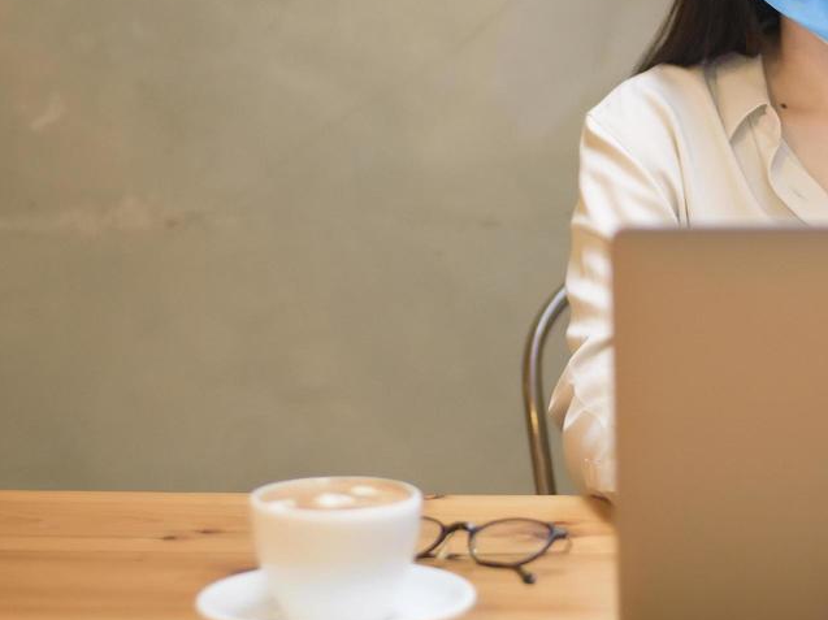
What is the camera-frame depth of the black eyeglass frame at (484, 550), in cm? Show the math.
Opposite edges: (424, 518), (557, 545)
Physical size across the line of sight ≈ 10.0 cm
Size in the image = √((557 - 424)² + (545 - 518)²) = 136 px
Focal length ≈ 1680 px
Depth = focal length · physical size / size in the image = 1680 · 10.0 / 136 = 123.5 cm
